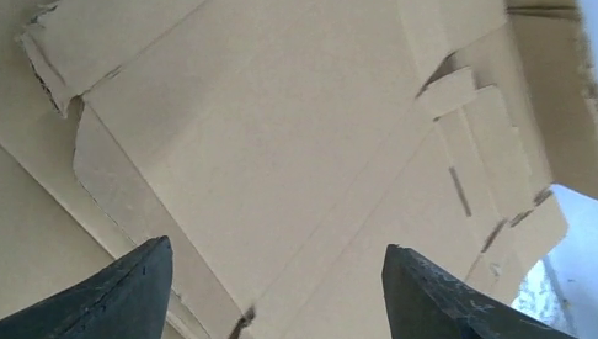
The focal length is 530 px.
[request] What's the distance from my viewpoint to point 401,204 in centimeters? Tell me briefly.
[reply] The estimated depth of point 401,204 from the camera is 33.8 centimeters.
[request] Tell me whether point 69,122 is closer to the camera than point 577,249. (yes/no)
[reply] yes
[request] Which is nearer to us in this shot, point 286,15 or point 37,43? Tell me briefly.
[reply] Checking point 286,15 against point 37,43, the one with less depth is point 37,43.
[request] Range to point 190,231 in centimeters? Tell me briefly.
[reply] In camera coordinates, point 190,231 has a depth of 22.3 centimeters.
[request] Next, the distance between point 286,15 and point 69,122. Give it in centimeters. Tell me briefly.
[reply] Measured point to point, point 286,15 and point 69,122 are 11.3 centimeters apart.
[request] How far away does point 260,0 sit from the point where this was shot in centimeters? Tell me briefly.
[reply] Point 260,0 appears at a camera distance of 23.6 centimeters.
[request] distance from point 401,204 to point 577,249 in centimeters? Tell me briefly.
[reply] Going straight from point 401,204 to point 577,249 covers 35.0 centimeters.
